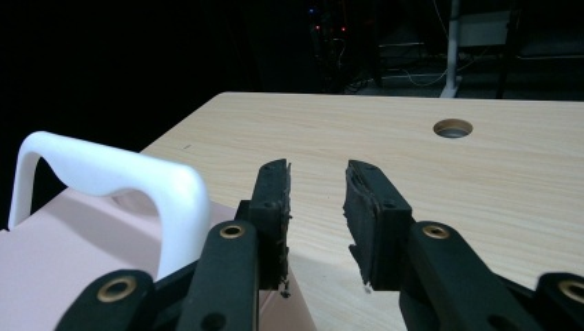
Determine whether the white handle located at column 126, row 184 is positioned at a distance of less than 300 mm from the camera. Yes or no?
Yes.
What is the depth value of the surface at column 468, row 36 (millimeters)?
Somewhere near 1391 mm.
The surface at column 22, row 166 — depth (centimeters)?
Looks like 21.3 cm.
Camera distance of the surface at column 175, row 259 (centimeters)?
Roughly 9.5 cm.
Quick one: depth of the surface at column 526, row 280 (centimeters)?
Looks like 24.4 cm.
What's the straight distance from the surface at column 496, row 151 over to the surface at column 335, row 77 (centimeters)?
About 168.9 cm.
